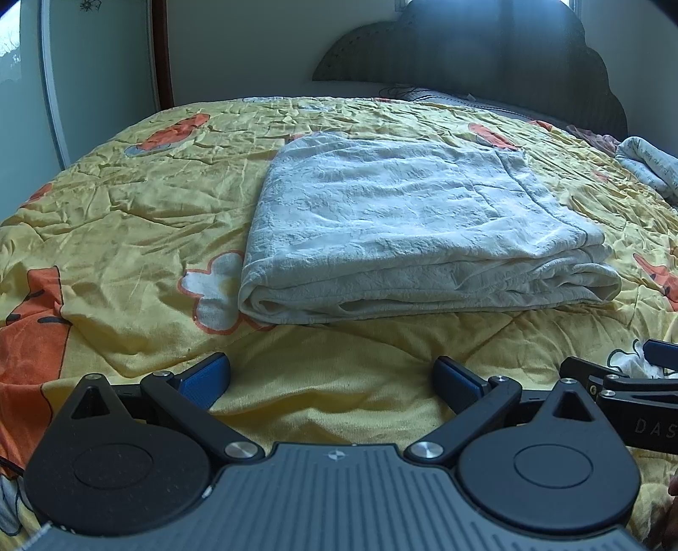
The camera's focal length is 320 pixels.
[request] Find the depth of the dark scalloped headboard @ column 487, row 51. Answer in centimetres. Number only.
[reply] 107
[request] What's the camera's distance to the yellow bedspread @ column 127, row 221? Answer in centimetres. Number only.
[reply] 23
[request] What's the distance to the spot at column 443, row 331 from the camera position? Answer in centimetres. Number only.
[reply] 16
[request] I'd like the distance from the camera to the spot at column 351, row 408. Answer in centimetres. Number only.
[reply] 13
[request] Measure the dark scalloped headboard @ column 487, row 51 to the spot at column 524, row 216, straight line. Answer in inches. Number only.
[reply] 59
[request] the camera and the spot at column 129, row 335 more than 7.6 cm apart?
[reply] yes
